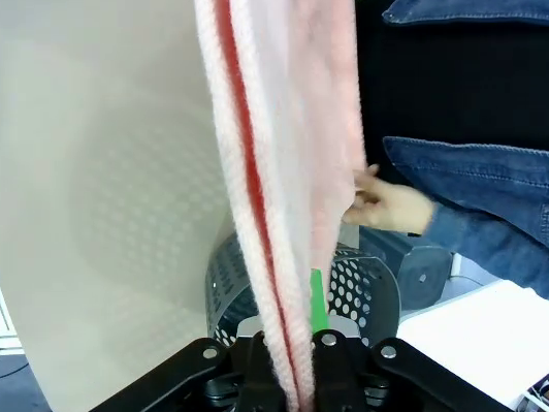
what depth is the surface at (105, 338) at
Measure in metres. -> That's 0.53 m.
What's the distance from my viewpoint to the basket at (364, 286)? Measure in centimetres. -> Roughly 49 cm from the viewpoint.
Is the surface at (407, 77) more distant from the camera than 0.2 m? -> yep
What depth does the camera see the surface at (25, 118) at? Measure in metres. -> Estimated at 0.42 m.
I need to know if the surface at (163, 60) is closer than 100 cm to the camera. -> yep
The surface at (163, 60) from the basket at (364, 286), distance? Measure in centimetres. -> They're about 41 cm apart.
